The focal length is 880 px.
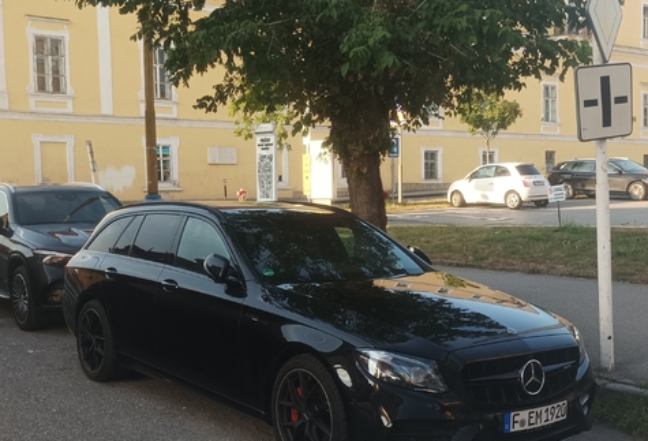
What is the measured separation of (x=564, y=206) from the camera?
28364 mm

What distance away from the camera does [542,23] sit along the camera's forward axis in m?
9.04

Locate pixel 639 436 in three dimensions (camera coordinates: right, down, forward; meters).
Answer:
(2.10, 1.43, 5.79)

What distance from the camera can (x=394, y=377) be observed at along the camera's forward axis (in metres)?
4.66

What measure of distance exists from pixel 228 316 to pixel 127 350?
1552 millimetres

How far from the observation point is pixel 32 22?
33.5 meters

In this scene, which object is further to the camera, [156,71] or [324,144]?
[156,71]

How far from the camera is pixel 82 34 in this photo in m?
34.8

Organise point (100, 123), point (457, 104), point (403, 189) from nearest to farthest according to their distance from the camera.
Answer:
point (457, 104) → point (100, 123) → point (403, 189)

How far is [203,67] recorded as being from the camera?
349 inches

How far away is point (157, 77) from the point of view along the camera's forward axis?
35.9 m

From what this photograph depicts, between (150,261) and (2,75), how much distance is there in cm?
2871

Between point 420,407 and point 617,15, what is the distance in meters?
4.19

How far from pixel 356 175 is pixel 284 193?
2931 centimetres

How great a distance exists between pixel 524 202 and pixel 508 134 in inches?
710

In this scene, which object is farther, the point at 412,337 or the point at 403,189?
the point at 403,189

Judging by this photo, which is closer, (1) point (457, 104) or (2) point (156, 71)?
(1) point (457, 104)

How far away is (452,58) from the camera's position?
27.8 ft

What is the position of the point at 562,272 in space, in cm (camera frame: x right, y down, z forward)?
(331, 72, 1213)

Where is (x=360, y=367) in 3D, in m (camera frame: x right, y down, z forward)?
(0.20, 0.80, 4.74)

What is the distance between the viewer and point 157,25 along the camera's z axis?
9.44 metres

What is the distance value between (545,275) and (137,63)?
27.1m

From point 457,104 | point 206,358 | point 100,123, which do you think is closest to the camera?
point 206,358
